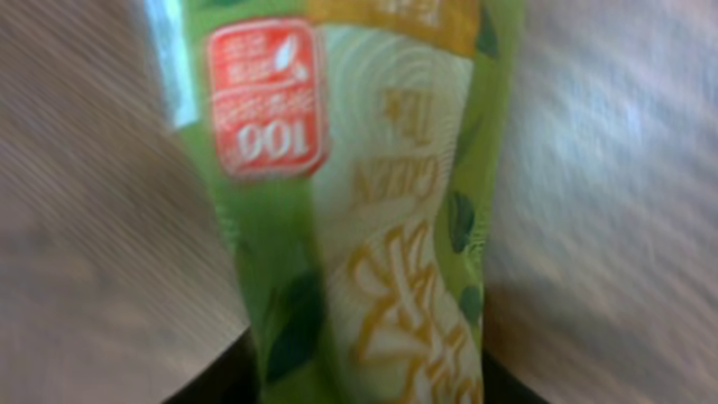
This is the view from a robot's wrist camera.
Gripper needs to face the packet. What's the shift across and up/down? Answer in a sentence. Shift it 0.2 centimeters to the left and 6.3 centimeters up.
